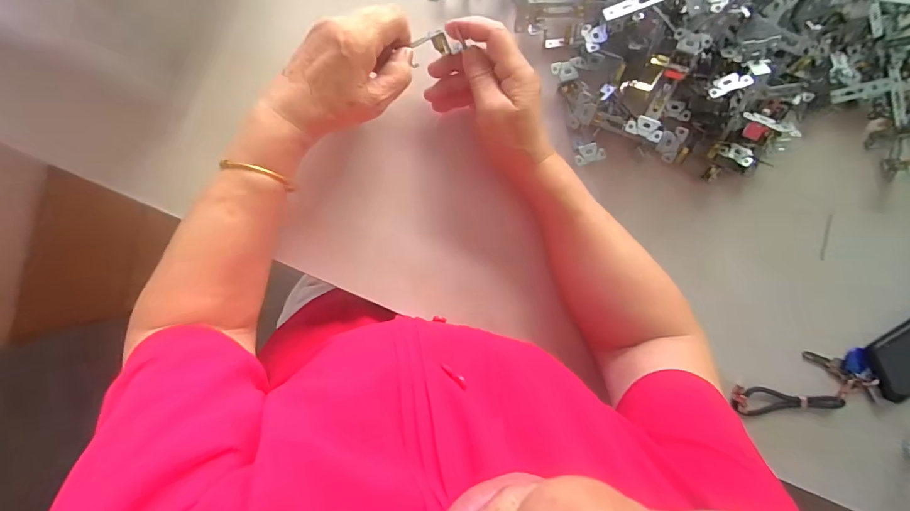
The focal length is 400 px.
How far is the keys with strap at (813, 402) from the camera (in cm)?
46.7
